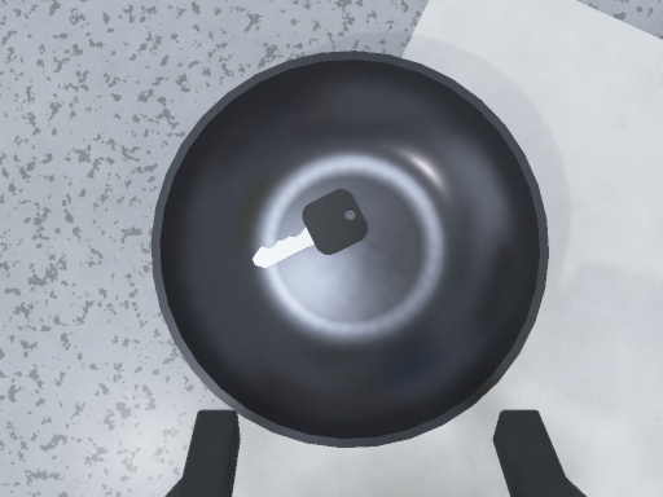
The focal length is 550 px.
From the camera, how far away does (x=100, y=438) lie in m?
0.214

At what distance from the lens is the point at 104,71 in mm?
218

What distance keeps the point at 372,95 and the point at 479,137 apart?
0.133ft

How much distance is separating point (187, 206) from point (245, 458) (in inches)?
3.87

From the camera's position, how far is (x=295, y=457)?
0.210 meters

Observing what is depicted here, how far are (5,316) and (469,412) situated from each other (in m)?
0.184

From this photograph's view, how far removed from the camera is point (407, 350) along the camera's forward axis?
0.664 ft

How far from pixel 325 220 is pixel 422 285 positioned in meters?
0.044

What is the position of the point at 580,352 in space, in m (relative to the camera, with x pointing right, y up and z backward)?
(0.094, -0.039, -0.208)

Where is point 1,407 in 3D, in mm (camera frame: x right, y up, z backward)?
(-129, -62, -215)

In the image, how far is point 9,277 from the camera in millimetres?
217

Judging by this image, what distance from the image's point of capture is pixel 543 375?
8.18 inches

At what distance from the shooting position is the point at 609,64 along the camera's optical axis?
0.211m

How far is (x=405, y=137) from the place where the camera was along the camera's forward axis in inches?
7.98
